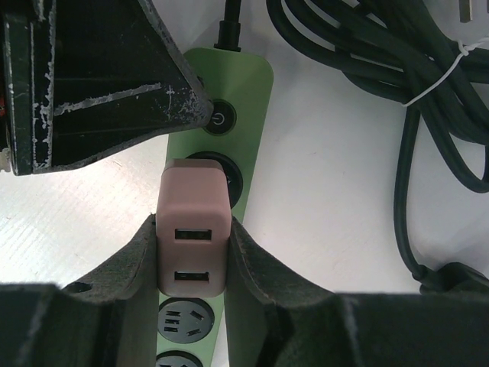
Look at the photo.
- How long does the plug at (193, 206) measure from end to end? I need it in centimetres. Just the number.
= 5.7
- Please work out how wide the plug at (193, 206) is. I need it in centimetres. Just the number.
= 2.6
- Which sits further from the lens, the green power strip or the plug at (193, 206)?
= green power strip
